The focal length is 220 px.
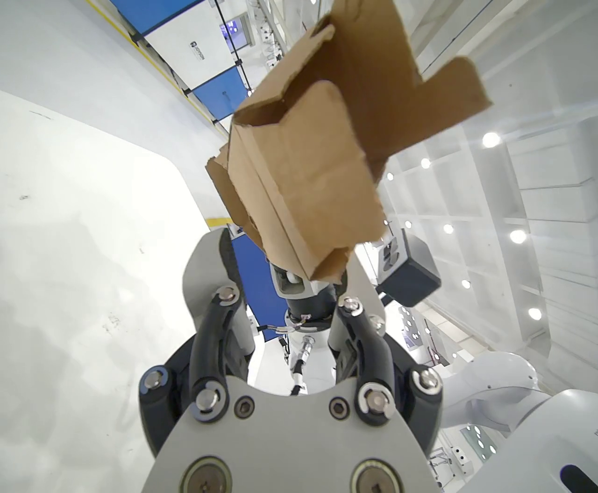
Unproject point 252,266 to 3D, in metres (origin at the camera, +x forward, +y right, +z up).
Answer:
(1.192, -0.203, -0.074)

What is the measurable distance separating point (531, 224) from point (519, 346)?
2.92m

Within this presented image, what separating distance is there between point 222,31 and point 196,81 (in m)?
0.92

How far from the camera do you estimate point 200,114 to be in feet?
13.30

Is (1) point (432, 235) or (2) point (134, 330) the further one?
(1) point (432, 235)

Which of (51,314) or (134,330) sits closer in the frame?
(51,314)

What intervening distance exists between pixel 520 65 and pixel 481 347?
600.7 cm

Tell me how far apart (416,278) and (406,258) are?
15 millimetres

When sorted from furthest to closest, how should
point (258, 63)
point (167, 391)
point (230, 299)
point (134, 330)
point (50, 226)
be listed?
1. point (258, 63)
2. point (134, 330)
3. point (50, 226)
4. point (230, 299)
5. point (167, 391)

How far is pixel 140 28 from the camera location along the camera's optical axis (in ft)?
7.91

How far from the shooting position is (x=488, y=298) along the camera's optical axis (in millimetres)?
5119

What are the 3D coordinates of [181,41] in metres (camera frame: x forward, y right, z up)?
(2.828, -1.498, 2.862)

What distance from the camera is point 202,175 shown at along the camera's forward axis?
2901 mm

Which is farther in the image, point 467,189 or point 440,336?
point 440,336

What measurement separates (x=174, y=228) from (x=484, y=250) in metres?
6.02

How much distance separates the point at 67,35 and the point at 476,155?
18.724 feet

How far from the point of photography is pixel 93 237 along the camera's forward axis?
283mm

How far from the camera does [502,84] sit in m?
3.27

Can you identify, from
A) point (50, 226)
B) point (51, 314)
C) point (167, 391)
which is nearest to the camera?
point (167, 391)

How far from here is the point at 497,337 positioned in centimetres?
514.9

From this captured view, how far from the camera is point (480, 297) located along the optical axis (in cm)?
527.7

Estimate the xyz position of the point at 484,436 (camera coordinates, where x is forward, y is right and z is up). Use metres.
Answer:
(4.612, 4.435, -4.236)

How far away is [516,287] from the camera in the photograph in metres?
4.34
